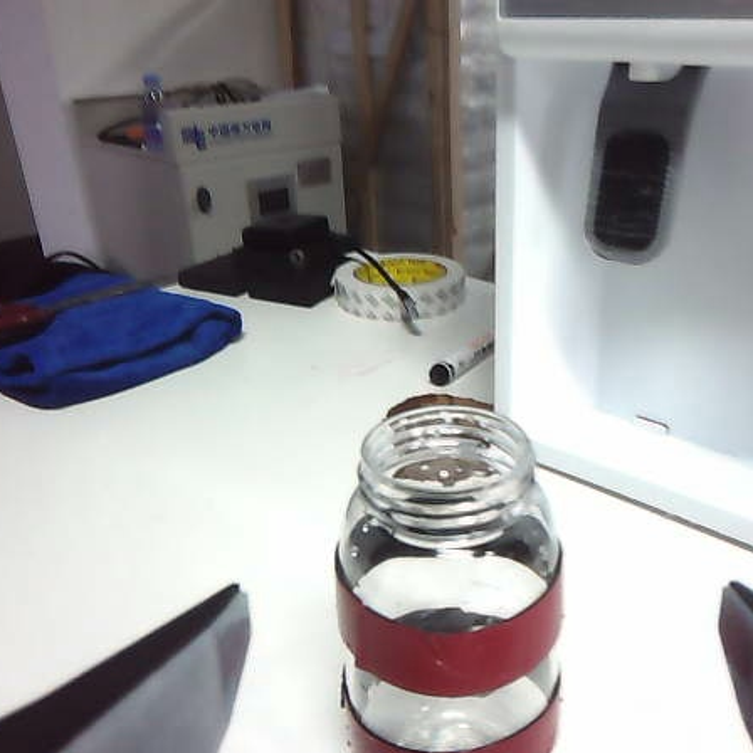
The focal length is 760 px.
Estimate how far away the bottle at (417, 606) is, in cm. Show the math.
Real size ≈ 5.8 cm
Edge pixels: (338, 606), (560, 606)
Size in pixels = 560 − 338 = 222 px
Depth = focal length × real size / size in pixels = 760 × 5.8 / 222 = 19.9 cm
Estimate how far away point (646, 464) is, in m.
0.40
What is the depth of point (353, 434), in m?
0.47
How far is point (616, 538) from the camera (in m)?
0.37
